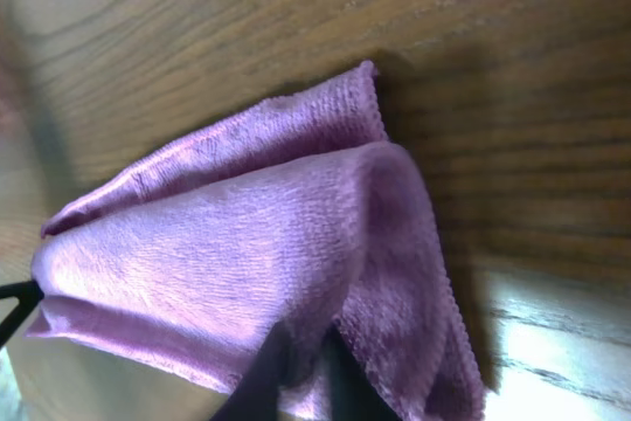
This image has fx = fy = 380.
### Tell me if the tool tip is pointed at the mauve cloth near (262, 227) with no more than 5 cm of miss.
Yes.

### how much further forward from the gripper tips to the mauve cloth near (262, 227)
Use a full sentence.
The along-axis distance from the fingertips to the mauve cloth near (262, 227) works out to 2.9 cm.

